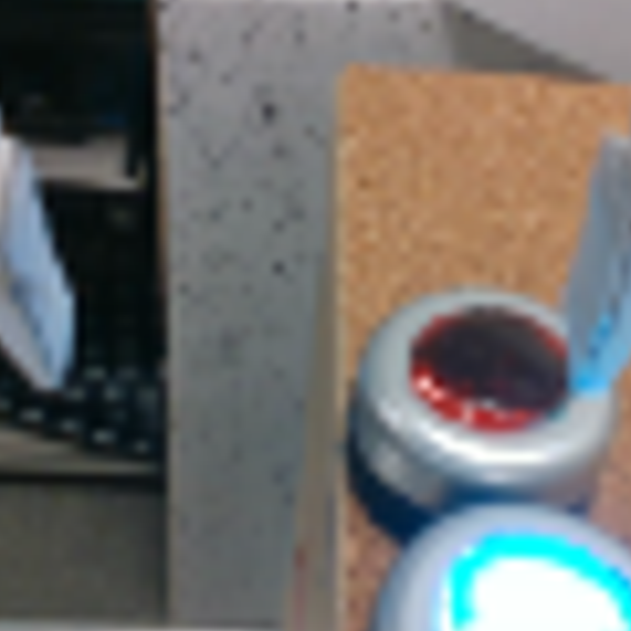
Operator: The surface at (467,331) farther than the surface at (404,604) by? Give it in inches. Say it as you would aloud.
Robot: Two inches.
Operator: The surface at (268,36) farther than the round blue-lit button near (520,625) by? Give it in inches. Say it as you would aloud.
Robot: Thirty-eight inches.
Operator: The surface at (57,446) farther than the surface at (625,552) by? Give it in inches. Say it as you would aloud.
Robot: Sixty-seven inches.
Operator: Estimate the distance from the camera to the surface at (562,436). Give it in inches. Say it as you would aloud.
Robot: Ten inches.
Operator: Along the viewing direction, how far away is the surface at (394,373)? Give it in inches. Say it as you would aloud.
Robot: Eleven inches.
